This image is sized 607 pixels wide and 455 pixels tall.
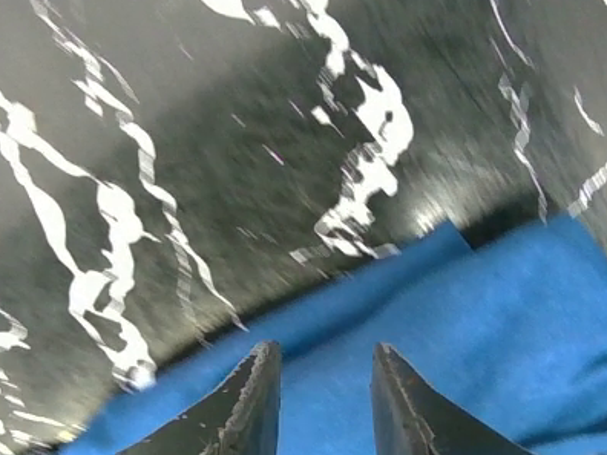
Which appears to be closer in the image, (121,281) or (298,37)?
(298,37)

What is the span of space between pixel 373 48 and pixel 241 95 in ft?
0.163

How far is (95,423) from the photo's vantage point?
0.240 meters

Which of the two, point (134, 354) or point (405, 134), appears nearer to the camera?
point (405, 134)

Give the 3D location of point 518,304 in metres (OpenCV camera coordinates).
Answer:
(0.067, 0.024, 0.182)

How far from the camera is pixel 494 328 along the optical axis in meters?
0.189

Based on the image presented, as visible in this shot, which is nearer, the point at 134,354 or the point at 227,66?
the point at 227,66

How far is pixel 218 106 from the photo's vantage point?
8.80 inches

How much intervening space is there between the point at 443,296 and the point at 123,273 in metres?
0.125

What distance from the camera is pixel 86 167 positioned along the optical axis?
232 millimetres

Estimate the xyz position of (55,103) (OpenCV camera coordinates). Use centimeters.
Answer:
(-9.1, -4.6, 23.0)

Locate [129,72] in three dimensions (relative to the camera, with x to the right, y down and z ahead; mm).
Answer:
(-63, -56, 225)

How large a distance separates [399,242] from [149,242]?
0.096 metres

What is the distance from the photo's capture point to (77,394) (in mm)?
247

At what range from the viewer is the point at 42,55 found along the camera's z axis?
0.746 ft

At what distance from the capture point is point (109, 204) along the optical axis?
233 mm

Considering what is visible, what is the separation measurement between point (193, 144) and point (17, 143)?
0.068 m

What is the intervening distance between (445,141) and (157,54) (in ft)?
0.355

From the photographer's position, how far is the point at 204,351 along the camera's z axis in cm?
23.5

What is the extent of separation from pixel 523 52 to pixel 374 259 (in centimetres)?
8.9

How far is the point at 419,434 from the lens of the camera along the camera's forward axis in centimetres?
8.5
